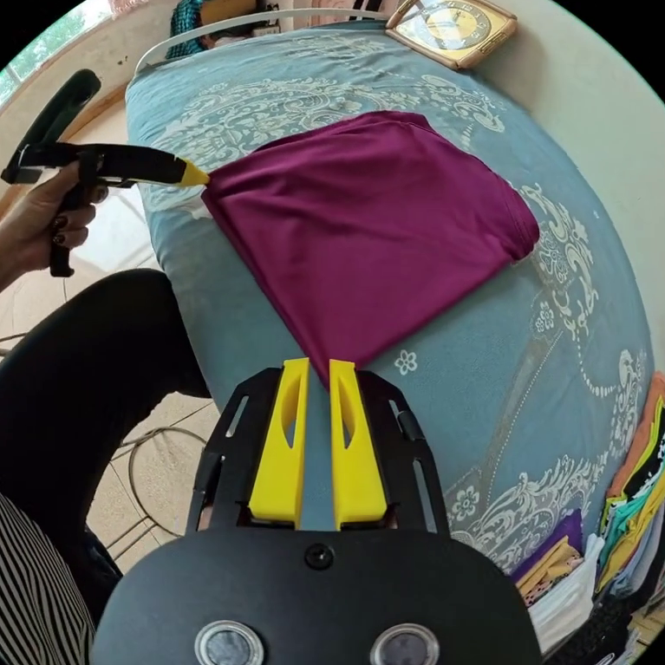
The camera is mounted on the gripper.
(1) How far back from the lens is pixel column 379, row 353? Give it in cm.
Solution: roughly 24.4 cm
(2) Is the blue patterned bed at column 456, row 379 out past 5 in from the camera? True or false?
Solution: true
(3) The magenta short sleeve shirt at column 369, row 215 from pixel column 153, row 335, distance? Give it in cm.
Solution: roughly 28.9 cm
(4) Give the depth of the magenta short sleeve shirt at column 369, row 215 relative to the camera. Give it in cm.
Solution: roughly 28.7 cm
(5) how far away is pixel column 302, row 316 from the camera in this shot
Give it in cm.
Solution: roughly 23.8 cm
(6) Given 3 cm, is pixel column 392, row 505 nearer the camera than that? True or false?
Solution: false
